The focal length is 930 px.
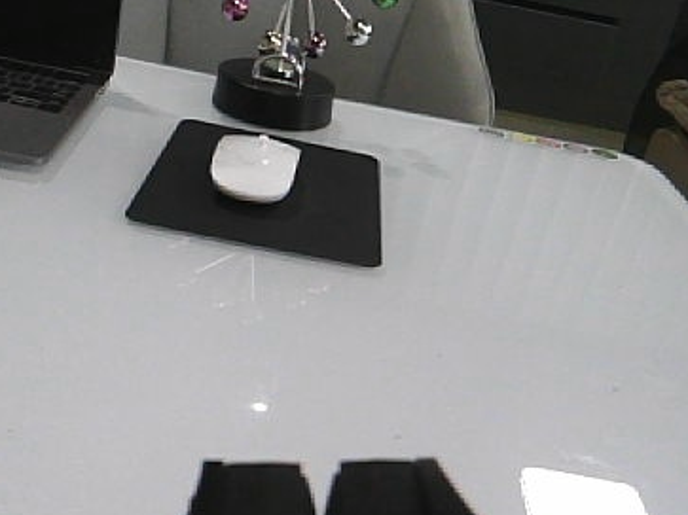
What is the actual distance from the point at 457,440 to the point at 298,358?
0.297ft

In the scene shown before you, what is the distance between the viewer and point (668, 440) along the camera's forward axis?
0.481 meters

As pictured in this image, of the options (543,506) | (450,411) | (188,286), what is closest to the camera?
(543,506)

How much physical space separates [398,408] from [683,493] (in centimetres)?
13.6

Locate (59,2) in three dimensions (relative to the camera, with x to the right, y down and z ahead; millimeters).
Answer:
(-235, -210, 769)

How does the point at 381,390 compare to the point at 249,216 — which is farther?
the point at 249,216

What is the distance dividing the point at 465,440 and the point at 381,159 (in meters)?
0.371

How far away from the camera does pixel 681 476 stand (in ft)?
1.488

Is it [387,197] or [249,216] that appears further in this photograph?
[387,197]

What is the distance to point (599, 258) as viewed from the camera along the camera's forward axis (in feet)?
2.219

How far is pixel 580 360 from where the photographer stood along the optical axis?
0.535m

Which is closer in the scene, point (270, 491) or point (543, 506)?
point (270, 491)

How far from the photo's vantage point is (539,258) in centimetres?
65.4

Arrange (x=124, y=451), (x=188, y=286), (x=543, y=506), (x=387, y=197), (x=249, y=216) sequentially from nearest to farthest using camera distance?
(x=124, y=451) → (x=543, y=506) → (x=188, y=286) → (x=249, y=216) → (x=387, y=197)

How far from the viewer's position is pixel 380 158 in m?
0.775

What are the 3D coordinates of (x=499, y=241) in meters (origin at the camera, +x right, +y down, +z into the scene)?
(0.110, -0.011, 0.666)

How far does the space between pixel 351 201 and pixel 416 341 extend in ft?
0.602

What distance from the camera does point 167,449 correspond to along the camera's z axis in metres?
0.389

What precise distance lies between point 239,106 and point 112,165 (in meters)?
0.171

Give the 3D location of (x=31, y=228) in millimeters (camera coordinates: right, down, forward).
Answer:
(-182, -17, 536)

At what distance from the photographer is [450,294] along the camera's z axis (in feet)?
1.892

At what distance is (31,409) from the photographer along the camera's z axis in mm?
392

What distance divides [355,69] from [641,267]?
1.526ft
